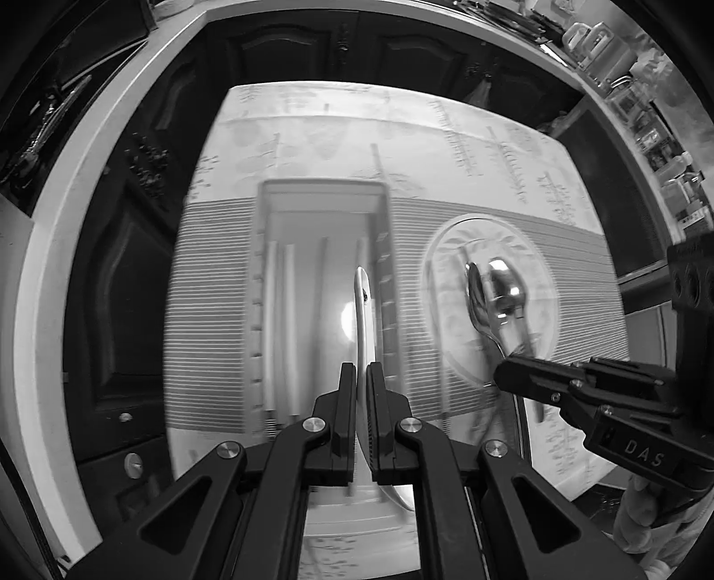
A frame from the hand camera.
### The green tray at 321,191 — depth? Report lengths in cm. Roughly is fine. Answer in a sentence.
The camera is 23 cm from the green tray at 321,191.

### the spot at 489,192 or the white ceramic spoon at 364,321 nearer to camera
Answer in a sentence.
The nearer one is the white ceramic spoon at 364,321.

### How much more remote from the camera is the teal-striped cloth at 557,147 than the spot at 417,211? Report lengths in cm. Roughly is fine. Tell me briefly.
About 11 cm further away.

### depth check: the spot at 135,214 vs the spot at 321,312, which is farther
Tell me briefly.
The spot at 135,214.

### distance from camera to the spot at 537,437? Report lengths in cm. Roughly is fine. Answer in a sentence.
I'd estimate 24 cm.

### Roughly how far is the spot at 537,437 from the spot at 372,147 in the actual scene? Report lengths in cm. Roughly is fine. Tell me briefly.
Close to 40 cm.

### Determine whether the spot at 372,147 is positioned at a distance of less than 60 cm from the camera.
Yes

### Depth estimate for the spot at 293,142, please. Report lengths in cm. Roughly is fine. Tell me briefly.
28 cm from the camera.

